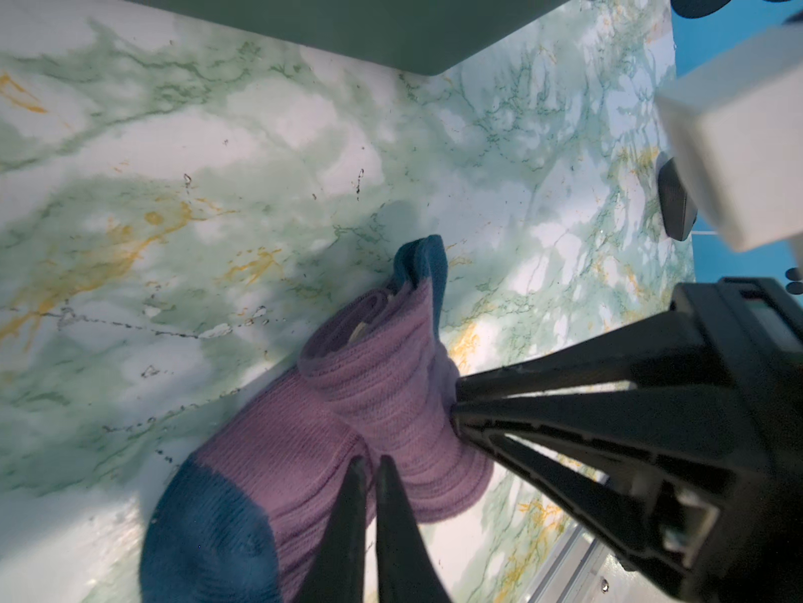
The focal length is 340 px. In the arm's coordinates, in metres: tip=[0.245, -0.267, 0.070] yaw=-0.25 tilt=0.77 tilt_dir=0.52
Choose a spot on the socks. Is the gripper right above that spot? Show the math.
Socks: at (363, 407)
Spot straight below the gripper: (298, 423)
Gap right in the picture ≈ 0.013 m
Gap up in the picture ≈ 0.010 m
Picture right, in the arm's axes = (cos(yaw), sin(yaw)) = (cos(-0.25), sin(-0.25)) = (0.969, -0.247)
Picture up, in the arm's axes = (-sin(yaw), cos(yaw)) = (0.247, 0.969)
Move = gap right × picture right + gap up × picture up = 0.013 × (0.969, -0.247) + 0.010 × (0.247, 0.969) = (0.015, 0.006) m
New position = tip + move = (0.245, -0.267) + (0.015, 0.006) = (0.260, -0.261) m
Distance to move = √(0.015² + 0.006²) = 0.016 m
Lined up (within 0.02 m)? 0.016 < 0.02, so yes
